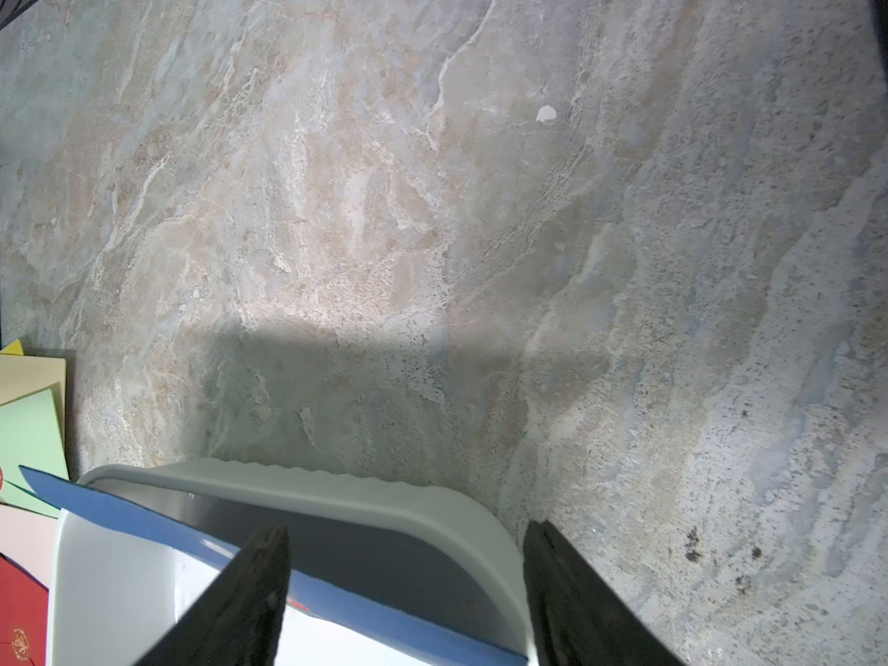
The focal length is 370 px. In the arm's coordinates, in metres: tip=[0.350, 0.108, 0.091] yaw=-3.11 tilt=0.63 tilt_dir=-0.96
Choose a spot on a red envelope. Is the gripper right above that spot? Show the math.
Red envelope: at (6, 600)
Going straight down, the gripper lands at: (471, 452)
Offset right in the image ≈ -0.396 m
Offset up in the image ≈ -0.155 m
Image right, in the arm's axes = (cos(yaw), sin(yaw)) = (cos(-3.11), sin(-3.11)) = (-1.000, -0.032)
Image up, in the arm's axes = (-sin(yaw), cos(yaw)) = (0.032, -1.000)
Move = offset right × image right + offset up × image up = -0.396 × (-1.000, -0.032) + (-0.155) × (0.032, -1.000) = (0.391, 0.168) m
New position = tip + move = (0.350, 0.108) + (0.391, 0.168) = (0.741, 0.276) m
Distance to move = √(0.391² + 0.168²) = 0.426 m
Lined up (within 0.02 m)? 0.426 ≥ 0.02, so no
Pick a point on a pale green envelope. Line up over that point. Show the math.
Pale green envelope: at (13, 433)
Going straight down, the gripper lands at: (471, 452)
Offset right in the image ≈ -0.383 m
Offset up in the image ≈ -0.022 m, after correcting for the viewing angle (in raw pixels, the point is above the landing spot)
Image right, in the arm's axes = (cos(yaw), sin(yaw)) = (cos(-3.11), sin(-3.11)) = (-1.000, -0.032)
Image up, in the arm's axes = (-sin(yaw), cos(yaw)) = (0.032, -1.000)
Move = offset right × image right + offset up × image up = -0.383 × (-1.000, -0.032) + (-0.022) × (0.032, -1.000) = (0.382, 0.034) m
New position = tip + move = (0.350, 0.108) + (0.382, 0.034) = (0.732, 0.142) m
Distance to move = √(0.382² + 0.034²) = 0.384 m
Lined up to begin with (within 0.02 m)? 0.384 ≥ 0.02, so no
